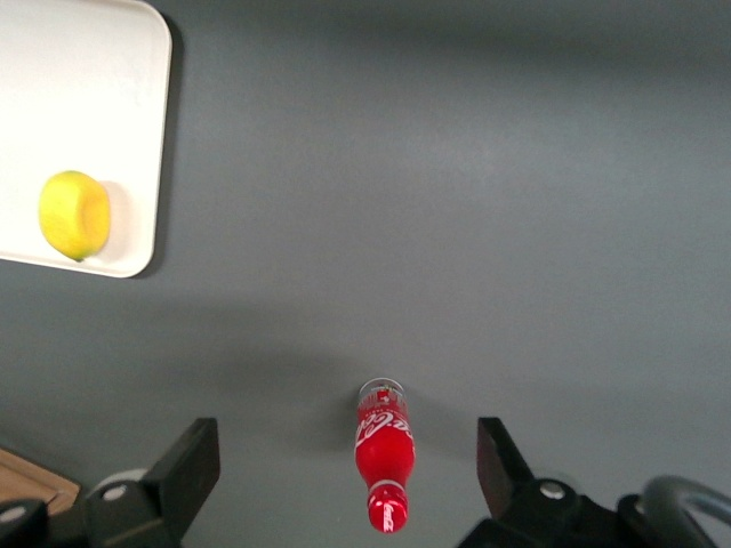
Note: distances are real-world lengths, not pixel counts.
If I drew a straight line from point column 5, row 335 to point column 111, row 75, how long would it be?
29.7 cm
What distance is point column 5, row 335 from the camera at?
46.8 cm
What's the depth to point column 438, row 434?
48.7 cm
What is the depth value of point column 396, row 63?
43.1 cm
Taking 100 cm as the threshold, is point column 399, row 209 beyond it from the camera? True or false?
false
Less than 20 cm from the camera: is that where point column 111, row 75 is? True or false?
false
